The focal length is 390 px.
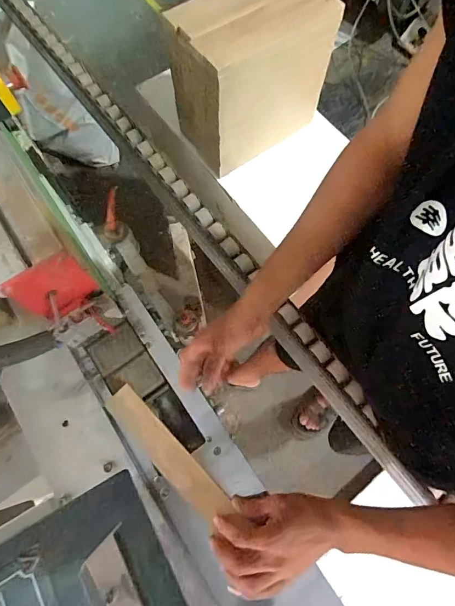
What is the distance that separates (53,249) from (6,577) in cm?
30.2

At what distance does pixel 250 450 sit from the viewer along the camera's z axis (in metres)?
1.428

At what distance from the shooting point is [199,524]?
57.3 centimetres

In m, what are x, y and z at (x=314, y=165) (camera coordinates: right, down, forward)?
(0.241, -0.381, 1.024)

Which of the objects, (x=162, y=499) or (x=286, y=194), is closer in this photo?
(x=162, y=499)

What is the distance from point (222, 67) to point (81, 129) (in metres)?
1.289

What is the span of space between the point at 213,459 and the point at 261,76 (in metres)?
0.687

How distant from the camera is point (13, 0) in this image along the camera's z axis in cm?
103.6

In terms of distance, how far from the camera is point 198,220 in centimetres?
73.9

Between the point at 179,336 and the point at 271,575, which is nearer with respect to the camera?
the point at 271,575

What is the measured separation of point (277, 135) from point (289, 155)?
3.04 inches

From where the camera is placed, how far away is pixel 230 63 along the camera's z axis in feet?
2.121

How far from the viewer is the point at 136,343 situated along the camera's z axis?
2.160 ft

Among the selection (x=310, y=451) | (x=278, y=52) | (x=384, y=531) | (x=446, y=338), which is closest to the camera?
(x=446, y=338)

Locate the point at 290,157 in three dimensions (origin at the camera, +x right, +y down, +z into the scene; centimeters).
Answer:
(16.8, -39.1, 99.4)

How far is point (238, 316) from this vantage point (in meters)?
0.557

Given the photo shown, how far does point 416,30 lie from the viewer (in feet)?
5.875

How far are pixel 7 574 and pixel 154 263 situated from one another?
2.255ft

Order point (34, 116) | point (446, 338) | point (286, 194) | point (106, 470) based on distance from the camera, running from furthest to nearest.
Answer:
point (34, 116) > point (286, 194) > point (106, 470) > point (446, 338)

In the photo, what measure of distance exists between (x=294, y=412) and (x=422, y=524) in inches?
40.73

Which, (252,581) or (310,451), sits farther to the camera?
(310,451)

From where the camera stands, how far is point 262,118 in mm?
838
